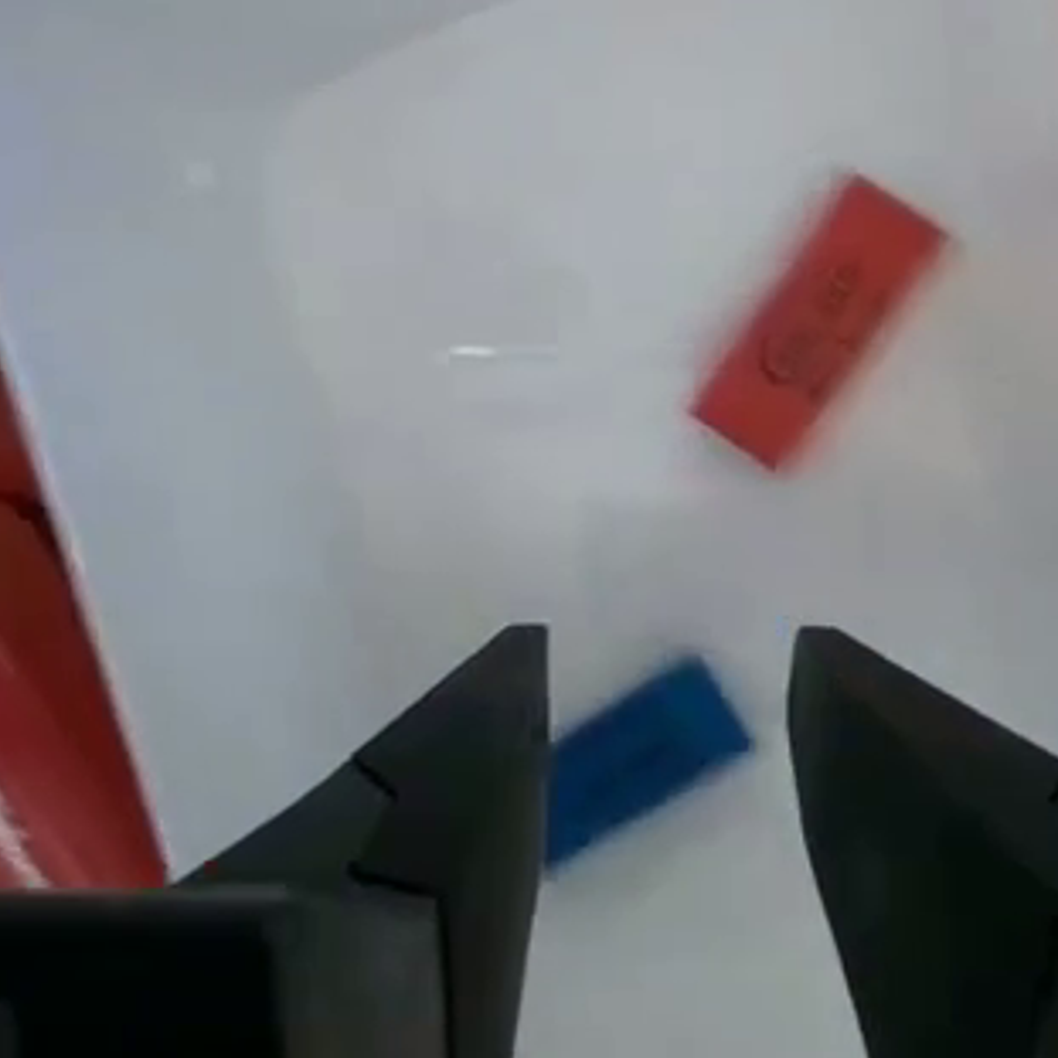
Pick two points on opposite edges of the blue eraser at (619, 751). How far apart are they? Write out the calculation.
Real size ≈ 1.9 cm
Edges: (597, 716), (655, 808)
Size in pixels = √((655 − 597)² + (808 − 716)²) = 109 px
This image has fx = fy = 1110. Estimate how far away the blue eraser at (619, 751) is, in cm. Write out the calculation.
Depth = focal length × real size / size in pixels = 1110 × 1.9 / 109 = 19.3 cm
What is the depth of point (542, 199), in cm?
19.9
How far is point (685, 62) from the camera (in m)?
0.193
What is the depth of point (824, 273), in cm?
18.3
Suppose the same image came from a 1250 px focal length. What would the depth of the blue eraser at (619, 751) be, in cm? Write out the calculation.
Depth = focal length × real size / size in pixels = 1250 × 1.9 / 109 = 21.8 cm
